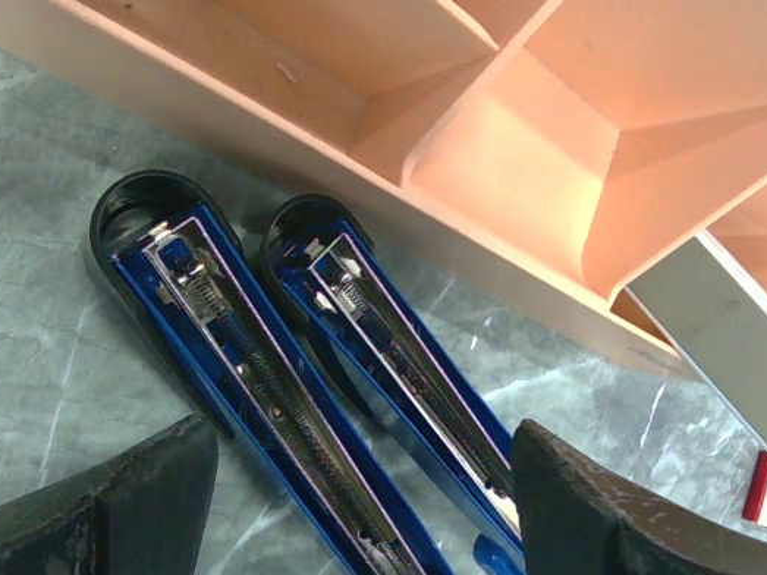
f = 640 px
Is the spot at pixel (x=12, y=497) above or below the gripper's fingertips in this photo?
Below.
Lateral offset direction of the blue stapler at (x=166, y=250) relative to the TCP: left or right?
Left.
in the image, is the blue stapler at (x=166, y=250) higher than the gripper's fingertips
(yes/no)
Yes.
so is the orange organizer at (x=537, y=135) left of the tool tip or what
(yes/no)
No.
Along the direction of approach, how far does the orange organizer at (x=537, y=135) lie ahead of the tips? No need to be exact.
3 in.
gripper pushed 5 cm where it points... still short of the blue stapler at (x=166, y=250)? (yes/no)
No.
